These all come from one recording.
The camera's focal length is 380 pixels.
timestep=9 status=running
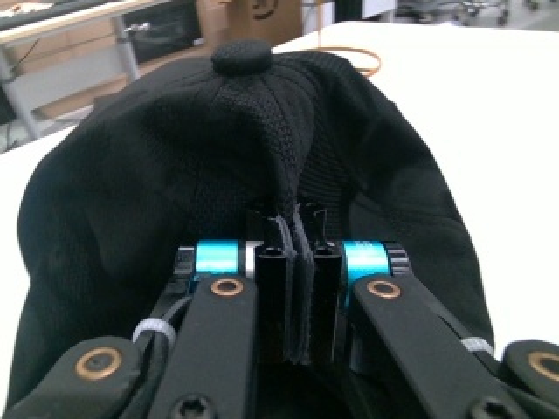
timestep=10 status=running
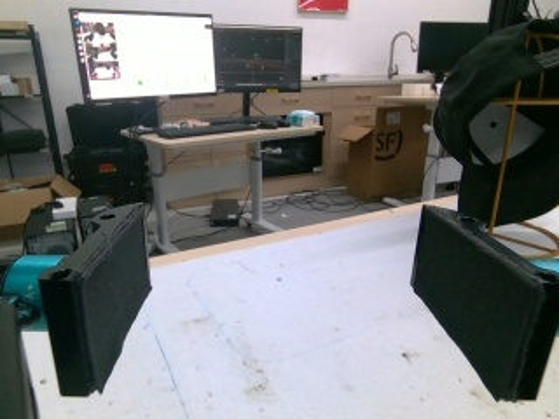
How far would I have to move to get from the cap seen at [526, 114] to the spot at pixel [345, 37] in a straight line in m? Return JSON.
{"result_m": 3.245}

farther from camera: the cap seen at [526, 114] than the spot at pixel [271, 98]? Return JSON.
{"result": false}

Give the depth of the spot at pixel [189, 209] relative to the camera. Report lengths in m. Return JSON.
{"result_m": 2.662}

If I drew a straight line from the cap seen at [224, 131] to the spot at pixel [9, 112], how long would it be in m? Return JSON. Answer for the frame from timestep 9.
{"result_m": 2.771}

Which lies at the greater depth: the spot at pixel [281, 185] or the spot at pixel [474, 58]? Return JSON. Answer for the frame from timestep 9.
{"result": "spot at pixel [474, 58]"}

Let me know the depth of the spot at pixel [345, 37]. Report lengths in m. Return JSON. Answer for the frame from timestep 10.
{"result_m": 3.456}

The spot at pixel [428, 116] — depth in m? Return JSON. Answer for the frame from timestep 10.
{"result_m": 2.663}

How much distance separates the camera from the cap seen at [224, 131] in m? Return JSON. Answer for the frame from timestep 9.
{"result_m": 0.093}

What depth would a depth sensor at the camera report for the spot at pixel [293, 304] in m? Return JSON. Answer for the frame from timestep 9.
{"result_m": 0.085}

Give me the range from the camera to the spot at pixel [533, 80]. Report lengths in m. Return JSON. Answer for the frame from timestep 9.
{"result_m": 0.411}

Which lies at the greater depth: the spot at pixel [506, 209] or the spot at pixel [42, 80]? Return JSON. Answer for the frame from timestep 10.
{"result": "spot at pixel [42, 80]"}

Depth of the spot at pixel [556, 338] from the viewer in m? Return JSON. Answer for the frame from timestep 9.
{"result_m": 0.182}

